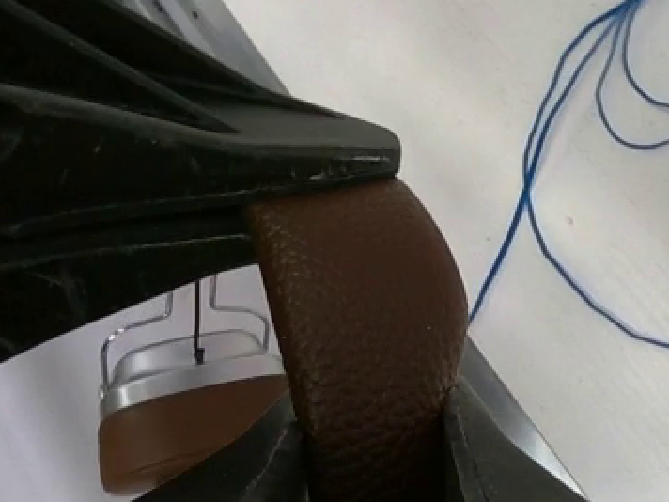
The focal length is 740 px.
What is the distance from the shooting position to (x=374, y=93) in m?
0.360

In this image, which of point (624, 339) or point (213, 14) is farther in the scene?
point (213, 14)

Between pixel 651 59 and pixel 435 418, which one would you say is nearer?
pixel 435 418

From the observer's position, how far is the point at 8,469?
583 mm

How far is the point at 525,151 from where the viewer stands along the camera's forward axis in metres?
0.310

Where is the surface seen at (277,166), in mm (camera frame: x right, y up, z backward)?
(-9, 14, -126)

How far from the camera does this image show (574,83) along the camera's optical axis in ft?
0.977

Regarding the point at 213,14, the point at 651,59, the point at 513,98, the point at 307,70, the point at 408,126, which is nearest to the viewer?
the point at 651,59

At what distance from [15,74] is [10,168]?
0.124ft

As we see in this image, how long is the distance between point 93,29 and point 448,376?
0.092 metres

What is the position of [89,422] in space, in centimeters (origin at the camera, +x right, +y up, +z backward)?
(-16.6, -11.8, -51.5)

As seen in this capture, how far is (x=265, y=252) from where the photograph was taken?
11.9 centimetres

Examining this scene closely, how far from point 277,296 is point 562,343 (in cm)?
21.6

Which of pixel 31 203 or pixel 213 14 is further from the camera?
pixel 213 14

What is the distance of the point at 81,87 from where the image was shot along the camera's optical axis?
12.8 cm

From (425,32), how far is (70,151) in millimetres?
266

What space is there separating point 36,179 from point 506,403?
258mm

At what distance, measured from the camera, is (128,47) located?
14.6cm

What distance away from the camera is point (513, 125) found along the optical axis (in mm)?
314

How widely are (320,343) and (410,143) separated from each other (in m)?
0.247

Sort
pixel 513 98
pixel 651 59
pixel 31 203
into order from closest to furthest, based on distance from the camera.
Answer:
pixel 31 203, pixel 651 59, pixel 513 98

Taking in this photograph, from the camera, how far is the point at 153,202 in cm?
11.4

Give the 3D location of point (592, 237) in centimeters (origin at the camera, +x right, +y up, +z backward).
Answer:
(10.6, 0.5, -29.3)
